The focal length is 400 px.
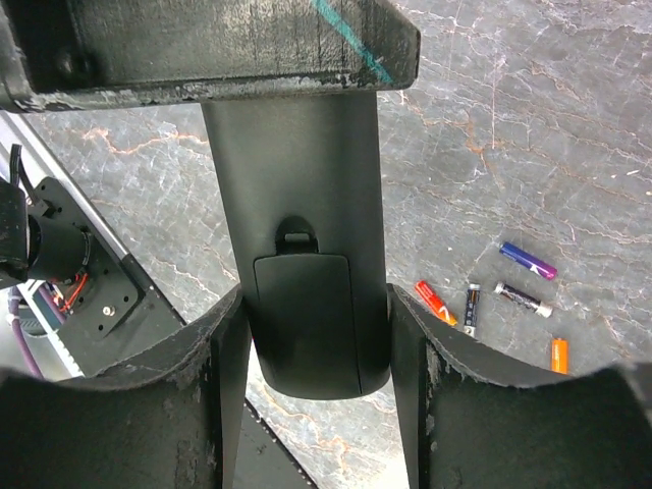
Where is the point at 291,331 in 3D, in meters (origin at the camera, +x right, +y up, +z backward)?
(-0.010, -0.027, -0.123)

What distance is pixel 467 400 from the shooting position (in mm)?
67

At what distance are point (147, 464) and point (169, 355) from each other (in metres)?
0.025

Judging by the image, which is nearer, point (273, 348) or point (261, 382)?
point (273, 348)

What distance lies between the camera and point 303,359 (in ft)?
0.416

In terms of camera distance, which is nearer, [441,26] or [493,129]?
[493,129]

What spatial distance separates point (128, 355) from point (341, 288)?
0.350m

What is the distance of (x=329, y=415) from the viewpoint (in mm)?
334

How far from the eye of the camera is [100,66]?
8.8 cm

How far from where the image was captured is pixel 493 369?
0.240 feet

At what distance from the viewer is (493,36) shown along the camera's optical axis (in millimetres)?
348

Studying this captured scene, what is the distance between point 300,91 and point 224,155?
31 millimetres

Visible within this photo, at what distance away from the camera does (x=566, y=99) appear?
323 millimetres

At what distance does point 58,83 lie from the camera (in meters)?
0.082

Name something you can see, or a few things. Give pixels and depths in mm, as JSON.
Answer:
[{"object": "battery cover", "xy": [304, 311], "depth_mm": 120}]

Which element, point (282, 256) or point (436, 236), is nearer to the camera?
point (282, 256)

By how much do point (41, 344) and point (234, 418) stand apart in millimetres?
421

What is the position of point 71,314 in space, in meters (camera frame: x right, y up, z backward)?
(-0.264, -0.072, -0.412)
